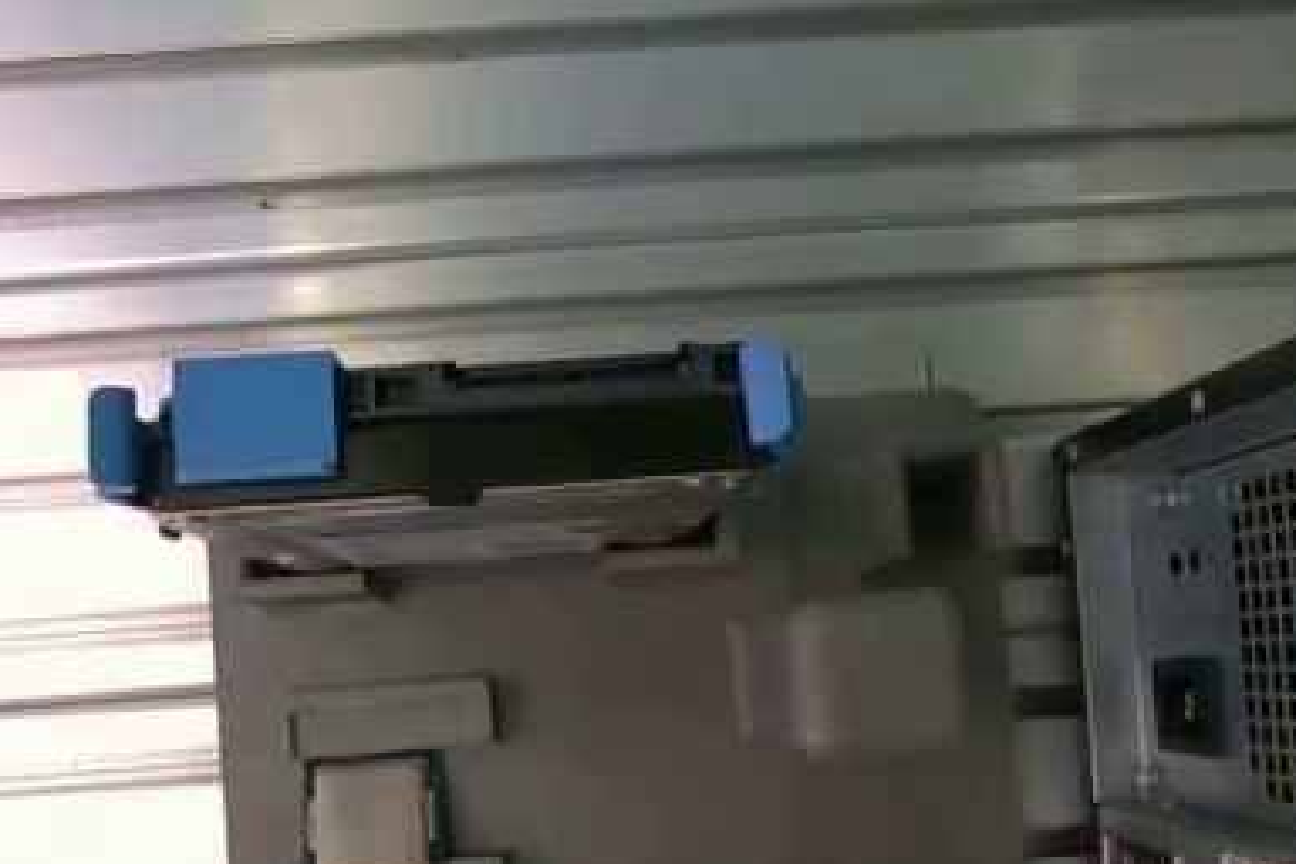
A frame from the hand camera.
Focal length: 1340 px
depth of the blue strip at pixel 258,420 21.6 cm.
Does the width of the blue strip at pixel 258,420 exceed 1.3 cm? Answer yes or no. Yes.
